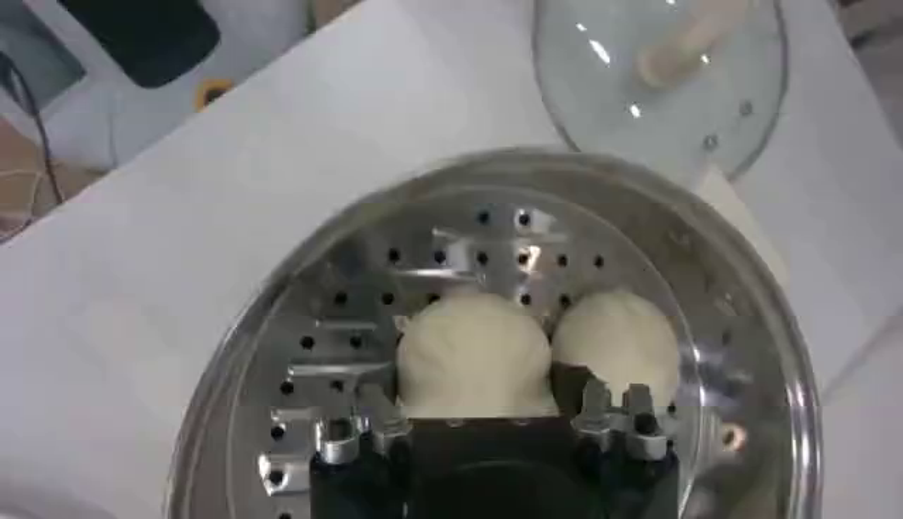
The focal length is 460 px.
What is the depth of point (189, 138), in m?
0.36
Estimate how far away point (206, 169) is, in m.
0.36
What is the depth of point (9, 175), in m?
0.97
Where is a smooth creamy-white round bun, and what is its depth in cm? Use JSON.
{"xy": [613, 337], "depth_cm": 23.4}
